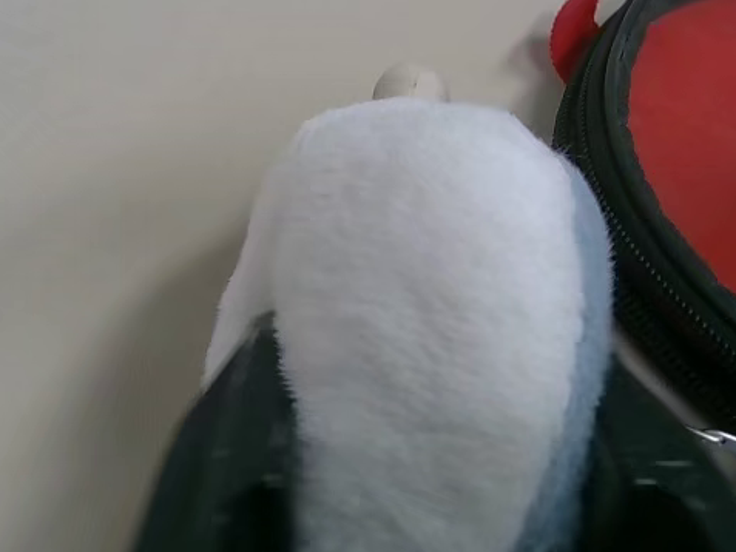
1. does point column 459, row 451 exceed 100mm in distance from the camera
Write 1 for yes and 0 for no.
0
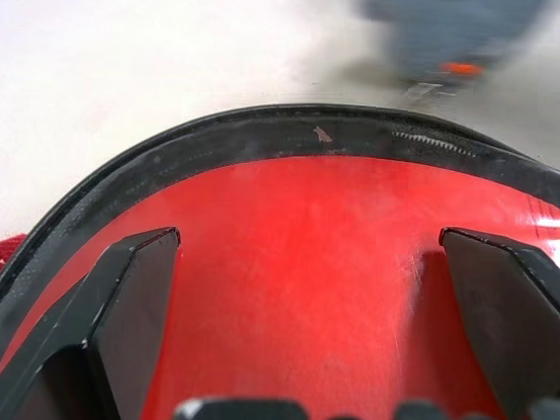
2. does point column 113, row 260 exceed 200mm in distance from the camera
Write 1 for yes and 0 for no.
0
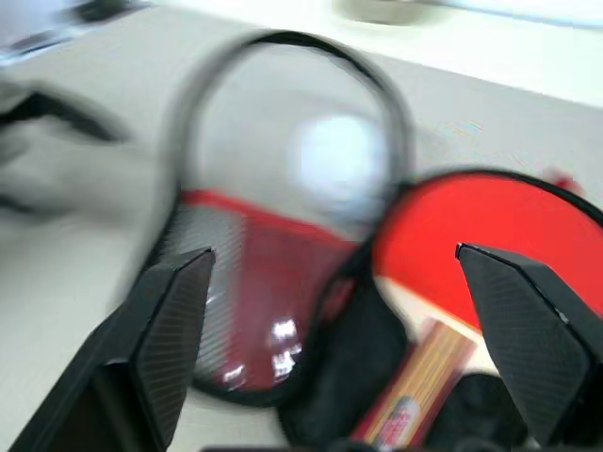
3. does point column 186, row 264 exceed 60mm in distance from the camera
Write 1 for yes and 0 for no.
1
